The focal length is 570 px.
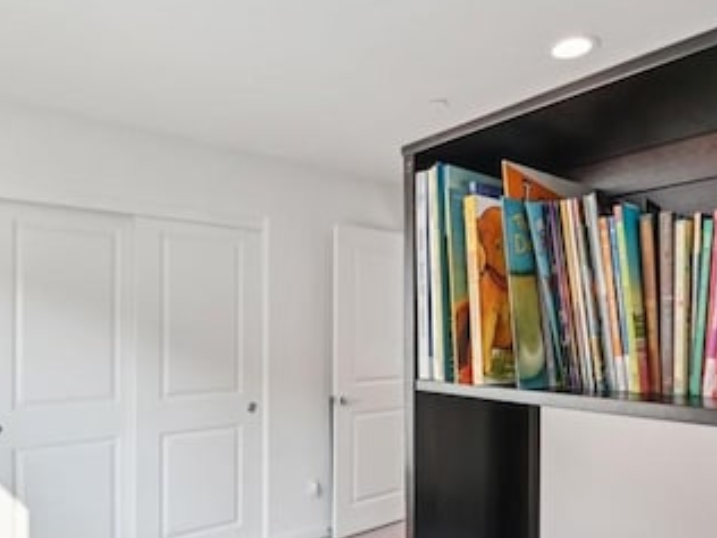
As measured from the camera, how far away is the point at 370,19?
2.15 metres

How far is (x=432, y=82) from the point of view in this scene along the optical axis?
8.74ft

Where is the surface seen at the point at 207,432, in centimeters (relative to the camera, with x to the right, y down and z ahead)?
(-89, 97, 321)

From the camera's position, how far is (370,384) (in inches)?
152

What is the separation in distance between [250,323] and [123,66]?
156 cm

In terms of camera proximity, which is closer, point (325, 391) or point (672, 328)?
point (672, 328)

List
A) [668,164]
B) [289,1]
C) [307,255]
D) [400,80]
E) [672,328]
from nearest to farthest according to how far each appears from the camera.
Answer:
[672,328] < [668,164] < [289,1] < [400,80] < [307,255]

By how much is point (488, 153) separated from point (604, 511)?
104 inches

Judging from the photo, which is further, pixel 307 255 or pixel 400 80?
pixel 307 255

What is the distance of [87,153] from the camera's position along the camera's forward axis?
294cm

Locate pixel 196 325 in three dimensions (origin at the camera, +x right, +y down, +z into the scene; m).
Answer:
(-0.93, 0.34, 3.23)

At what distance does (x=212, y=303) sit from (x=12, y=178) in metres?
1.15

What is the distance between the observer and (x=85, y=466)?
9.13 ft

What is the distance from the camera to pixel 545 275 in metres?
0.81

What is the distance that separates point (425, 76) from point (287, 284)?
1544mm

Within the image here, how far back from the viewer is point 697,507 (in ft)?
8.28

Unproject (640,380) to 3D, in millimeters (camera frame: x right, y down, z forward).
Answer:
(351, 144, 717)

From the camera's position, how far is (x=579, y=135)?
94 centimetres

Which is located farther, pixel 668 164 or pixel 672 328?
pixel 668 164

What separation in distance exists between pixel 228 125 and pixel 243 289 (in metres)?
0.93

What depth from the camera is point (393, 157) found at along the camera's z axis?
3697 millimetres

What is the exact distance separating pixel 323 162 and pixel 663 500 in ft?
8.76

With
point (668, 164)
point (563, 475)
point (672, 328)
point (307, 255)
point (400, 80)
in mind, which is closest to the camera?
point (672, 328)
